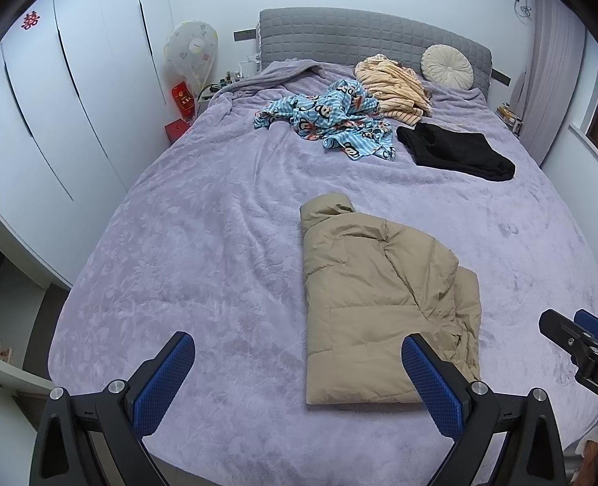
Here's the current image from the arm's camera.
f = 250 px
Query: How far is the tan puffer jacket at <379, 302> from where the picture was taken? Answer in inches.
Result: The photo places the tan puffer jacket at <379, 302> at a depth of 13.0 in.
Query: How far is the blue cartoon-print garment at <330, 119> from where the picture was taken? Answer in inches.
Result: The photo places the blue cartoon-print garment at <330, 119> at a depth of 29.8 in.
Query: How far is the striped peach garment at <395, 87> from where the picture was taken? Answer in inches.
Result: The photo places the striped peach garment at <395, 87> at a depth of 36.3 in.
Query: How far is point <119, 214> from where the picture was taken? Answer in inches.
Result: The photo places point <119, 214> at a depth of 23.2 in.
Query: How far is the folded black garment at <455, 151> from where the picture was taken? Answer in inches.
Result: The photo places the folded black garment at <455, 151> at a depth of 28.4 in.
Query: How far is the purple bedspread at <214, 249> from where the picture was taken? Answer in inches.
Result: The photo places the purple bedspread at <214, 249> at a depth of 20.6 in.
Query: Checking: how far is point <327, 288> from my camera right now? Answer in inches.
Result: Seen from the camera, point <327, 288> lies at a depth of 14.0 in.
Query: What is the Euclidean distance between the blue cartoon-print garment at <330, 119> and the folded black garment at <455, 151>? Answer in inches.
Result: The segment joining the blue cartoon-print garment at <330, 119> and the folded black garment at <455, 151> has a length of 18.0 in.
